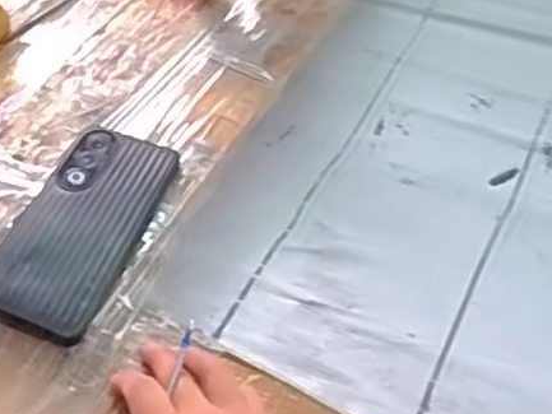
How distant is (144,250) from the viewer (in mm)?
518

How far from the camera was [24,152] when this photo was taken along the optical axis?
0.57 meters

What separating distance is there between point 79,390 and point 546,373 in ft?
0.95

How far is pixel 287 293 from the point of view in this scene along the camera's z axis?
1.853 feet

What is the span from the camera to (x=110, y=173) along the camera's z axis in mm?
531

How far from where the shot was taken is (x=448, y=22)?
803 mm

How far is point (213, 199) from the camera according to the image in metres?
0.61

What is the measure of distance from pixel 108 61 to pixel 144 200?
0.594 ft

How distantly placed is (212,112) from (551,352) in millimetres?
278

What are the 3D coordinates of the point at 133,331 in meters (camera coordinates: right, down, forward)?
(-0.091, 0.077, 0.486)

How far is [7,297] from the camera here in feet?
1.51

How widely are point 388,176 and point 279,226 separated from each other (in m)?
0.11

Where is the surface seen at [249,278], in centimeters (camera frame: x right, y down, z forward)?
(-2.2, 5.0, 56.8)

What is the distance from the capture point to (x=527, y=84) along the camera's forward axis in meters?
0.74

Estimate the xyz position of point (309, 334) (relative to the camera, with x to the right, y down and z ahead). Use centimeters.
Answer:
(1.8, 8.3, 54.3)

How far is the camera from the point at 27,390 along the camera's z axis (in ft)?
1.46
